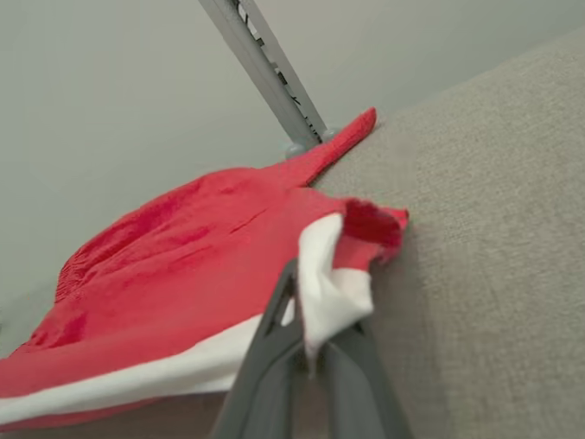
How far is pixel (x=487, y=133) from me, looking through this camera, in cm?
Answer:
Approximately 25.6 centimeters.
Find a metal post. Give the pixel, then the depth in cm.
Answer:
(x=238, y=15), 64.0 centimeters
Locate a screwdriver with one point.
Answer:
No screwdriver visible.
